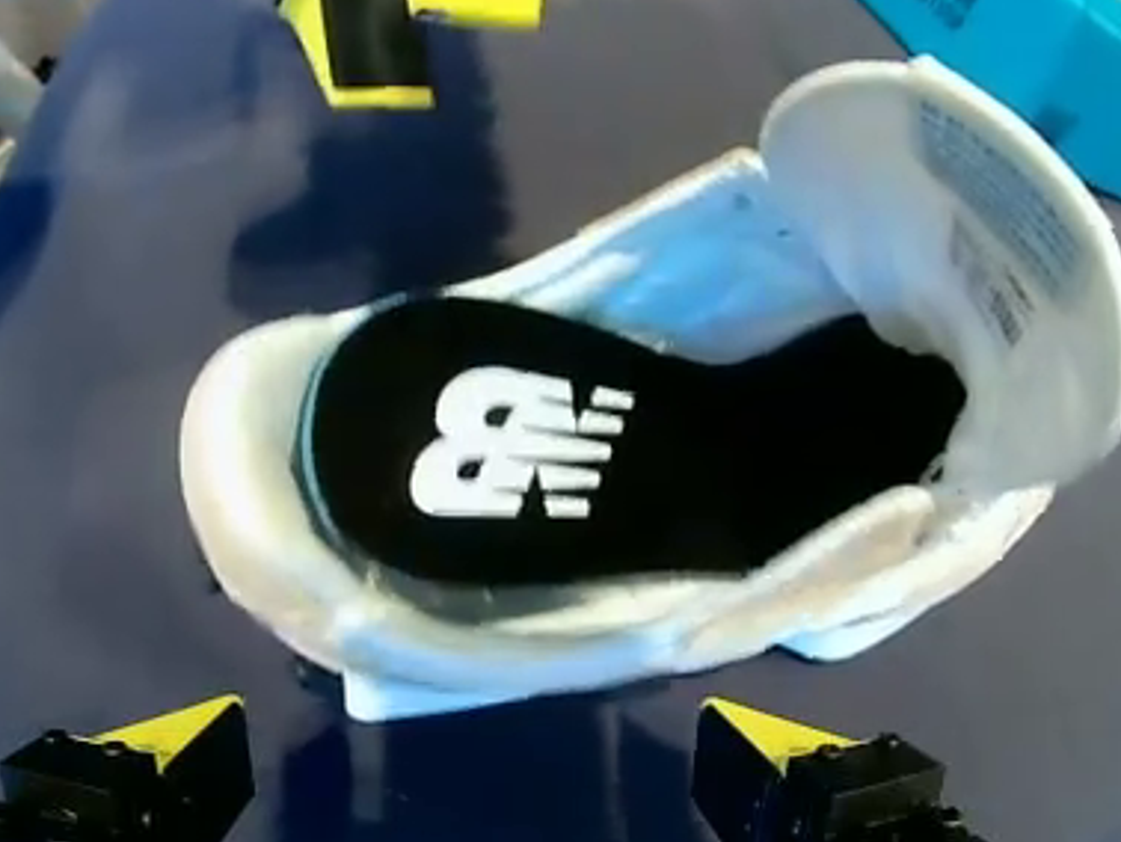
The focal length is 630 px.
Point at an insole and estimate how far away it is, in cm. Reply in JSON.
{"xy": [487, 443], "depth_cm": 12.2}
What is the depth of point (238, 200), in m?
0.255
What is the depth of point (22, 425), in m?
0.225
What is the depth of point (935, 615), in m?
0.182
